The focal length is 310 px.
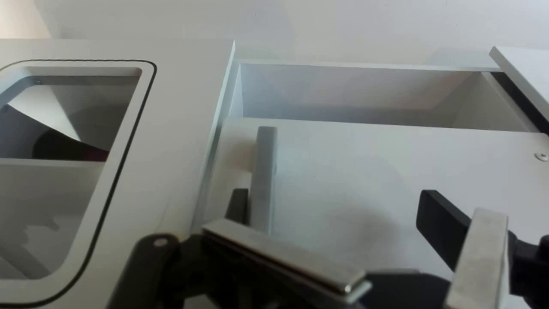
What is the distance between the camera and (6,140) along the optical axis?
28.2 centimetres

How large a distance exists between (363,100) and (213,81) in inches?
6.59

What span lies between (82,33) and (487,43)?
0.479 meters

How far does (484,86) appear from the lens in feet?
1.000

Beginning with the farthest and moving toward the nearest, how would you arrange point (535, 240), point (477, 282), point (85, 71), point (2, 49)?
point (2, 49)
point (85, 71)
point (535, 240)
point (477, 282)

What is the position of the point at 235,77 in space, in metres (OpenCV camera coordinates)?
(-0.040, -0.076, 0.305)

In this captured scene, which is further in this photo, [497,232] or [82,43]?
[82,43]

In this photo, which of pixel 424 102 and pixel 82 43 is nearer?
pixel 82 43

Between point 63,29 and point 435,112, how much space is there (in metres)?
0.444

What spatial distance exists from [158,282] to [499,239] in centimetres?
10.7

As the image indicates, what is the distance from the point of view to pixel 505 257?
9.3cm

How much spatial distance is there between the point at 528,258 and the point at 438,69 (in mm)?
252

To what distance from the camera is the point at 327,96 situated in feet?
1.124

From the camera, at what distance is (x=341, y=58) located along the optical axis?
1.268 ft

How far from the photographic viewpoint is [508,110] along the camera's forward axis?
271mm

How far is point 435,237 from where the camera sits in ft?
0.471

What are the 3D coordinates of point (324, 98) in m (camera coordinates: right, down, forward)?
(0.053, -0.063, 0.345)

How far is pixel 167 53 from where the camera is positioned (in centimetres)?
29.4

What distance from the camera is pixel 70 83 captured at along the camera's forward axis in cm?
29.2

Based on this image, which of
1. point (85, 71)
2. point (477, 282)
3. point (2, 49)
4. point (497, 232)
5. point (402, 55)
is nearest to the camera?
point (477, 282)

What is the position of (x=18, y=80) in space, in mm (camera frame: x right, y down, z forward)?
(-227, -67, 278)

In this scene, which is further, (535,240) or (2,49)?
(2,49)

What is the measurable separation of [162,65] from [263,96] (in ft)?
0.362
